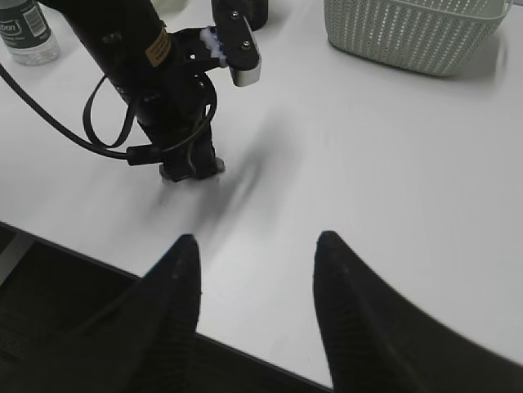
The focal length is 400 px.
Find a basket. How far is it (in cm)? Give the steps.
Position in the image: (431, 37)
Endpoints: (328, 38), (488, 38)
Apparent span = 488 - 328 = 160 px
Physical span ≈ 17.2 cm
Depth = focal length * physical span / apparent span = 400 * 17.2 / 160 = 43.0 cm
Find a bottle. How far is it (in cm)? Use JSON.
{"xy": [26, 33], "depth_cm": 44.2}
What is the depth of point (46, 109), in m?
0.443
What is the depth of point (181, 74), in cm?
28.8
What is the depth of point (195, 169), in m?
0.372
